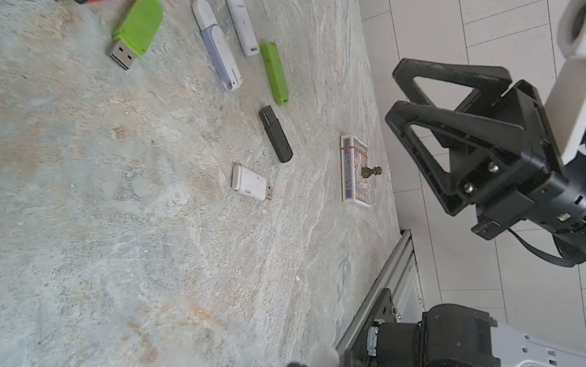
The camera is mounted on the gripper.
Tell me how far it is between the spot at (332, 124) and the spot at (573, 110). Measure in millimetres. 302
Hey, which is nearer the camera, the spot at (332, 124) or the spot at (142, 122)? spot at (142, 122)
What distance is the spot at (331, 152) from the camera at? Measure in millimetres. 452
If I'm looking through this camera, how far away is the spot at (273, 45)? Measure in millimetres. 349
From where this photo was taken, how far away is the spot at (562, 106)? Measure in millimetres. 193
